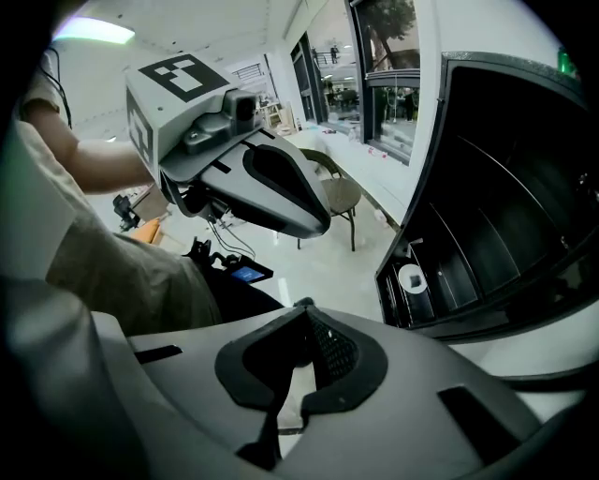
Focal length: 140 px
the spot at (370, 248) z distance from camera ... 99cm
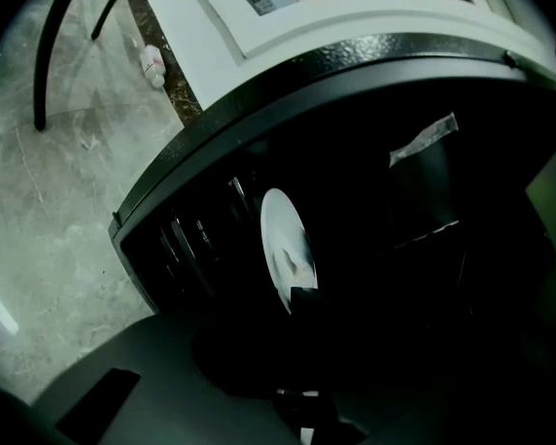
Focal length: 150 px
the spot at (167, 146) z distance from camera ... 8cm
